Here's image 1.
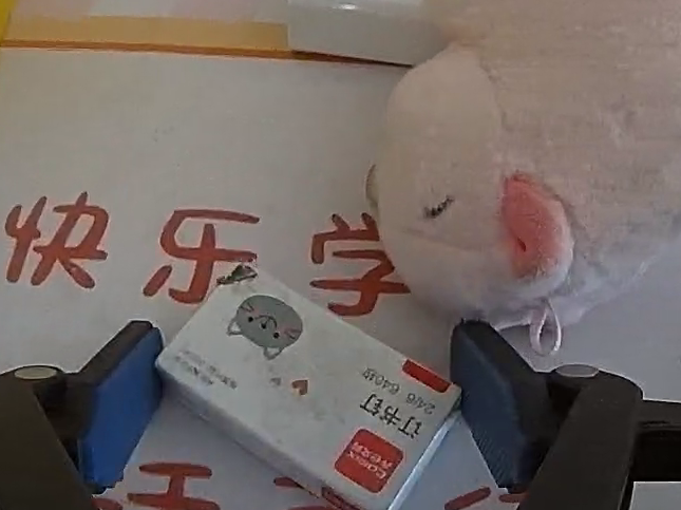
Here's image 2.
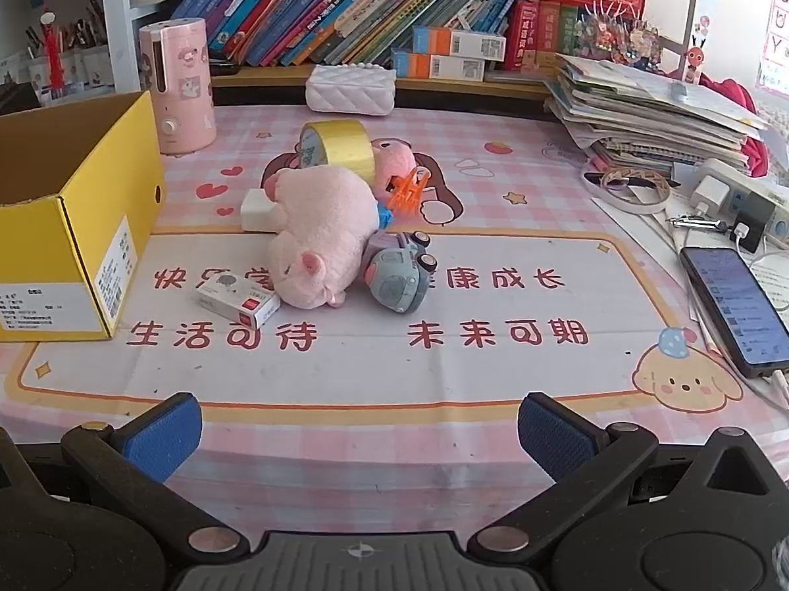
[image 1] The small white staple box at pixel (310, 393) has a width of 3.1cm.
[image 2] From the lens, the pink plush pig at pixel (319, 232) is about 32.9cm away.
